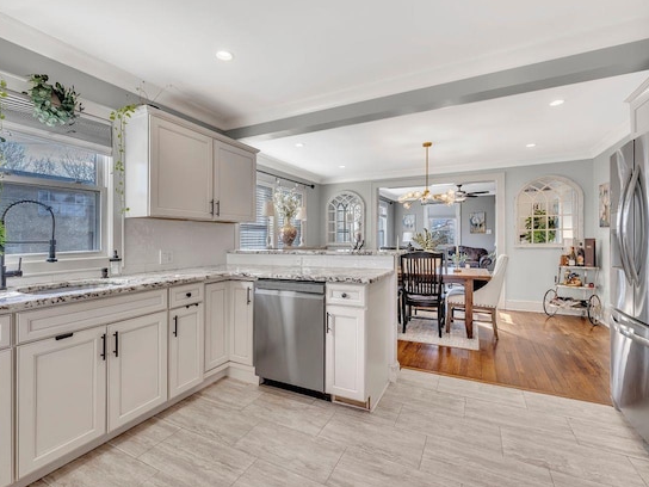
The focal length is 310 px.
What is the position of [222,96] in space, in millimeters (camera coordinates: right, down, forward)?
(-984, -1420, 3017)

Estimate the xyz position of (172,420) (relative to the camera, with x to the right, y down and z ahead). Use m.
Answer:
(-1.04, 1.21, 2.16)

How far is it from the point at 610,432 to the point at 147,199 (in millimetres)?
3618

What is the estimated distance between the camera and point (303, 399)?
2453 millimetres

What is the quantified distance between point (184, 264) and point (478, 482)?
2.87 m

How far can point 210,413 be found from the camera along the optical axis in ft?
7.37

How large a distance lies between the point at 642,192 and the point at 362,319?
73.3 inches

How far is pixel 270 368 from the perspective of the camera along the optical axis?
8.37 ft

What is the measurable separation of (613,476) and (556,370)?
149 cm

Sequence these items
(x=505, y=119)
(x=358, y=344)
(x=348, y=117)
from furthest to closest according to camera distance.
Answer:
(x=505, y=119) > (x=348, y=117) > (x=358, y=344)

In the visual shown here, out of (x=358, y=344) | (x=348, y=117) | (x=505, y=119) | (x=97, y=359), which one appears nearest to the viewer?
(x=97, y=359)

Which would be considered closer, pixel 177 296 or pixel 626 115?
pixel 177 296

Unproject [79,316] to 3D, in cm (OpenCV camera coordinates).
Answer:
(-135, 40, 173)

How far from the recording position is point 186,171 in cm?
277

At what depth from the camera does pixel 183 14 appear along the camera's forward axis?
1949mm

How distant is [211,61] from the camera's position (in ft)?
8.06

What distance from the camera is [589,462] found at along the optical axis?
5.73 feet

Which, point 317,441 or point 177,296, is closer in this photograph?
point 317,441

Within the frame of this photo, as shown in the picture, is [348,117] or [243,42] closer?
[243,42]

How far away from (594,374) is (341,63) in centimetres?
354

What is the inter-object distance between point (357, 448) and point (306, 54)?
2.71m

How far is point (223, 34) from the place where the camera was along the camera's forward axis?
213 centimetres

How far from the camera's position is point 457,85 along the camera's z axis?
98.1 inches
